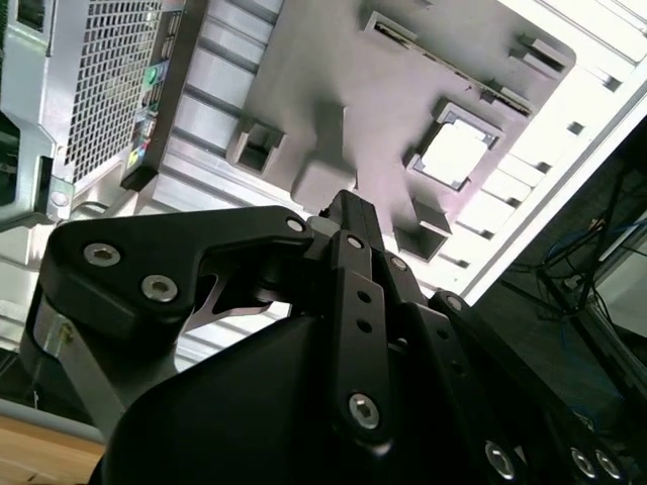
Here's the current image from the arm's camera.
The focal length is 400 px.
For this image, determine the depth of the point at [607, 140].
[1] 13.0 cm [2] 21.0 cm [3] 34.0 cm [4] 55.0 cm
[3]
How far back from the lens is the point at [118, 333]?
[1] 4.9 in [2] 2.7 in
[2]
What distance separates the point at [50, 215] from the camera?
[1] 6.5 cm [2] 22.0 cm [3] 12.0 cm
[2]
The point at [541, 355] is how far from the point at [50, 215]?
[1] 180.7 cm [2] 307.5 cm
[1]
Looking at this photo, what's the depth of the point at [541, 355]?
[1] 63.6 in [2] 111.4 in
[1]
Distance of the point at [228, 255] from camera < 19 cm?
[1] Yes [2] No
[1]
